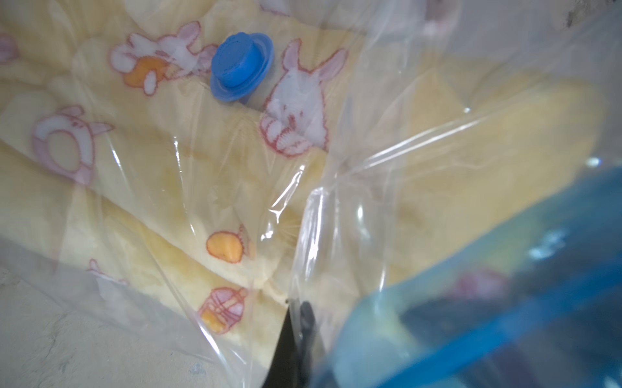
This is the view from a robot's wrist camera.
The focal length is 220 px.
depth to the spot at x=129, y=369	23.6 centimetres
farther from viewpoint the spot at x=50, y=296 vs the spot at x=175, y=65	the spot at x=50, y=296
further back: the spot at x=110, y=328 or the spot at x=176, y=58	the spot at x=110, y=328
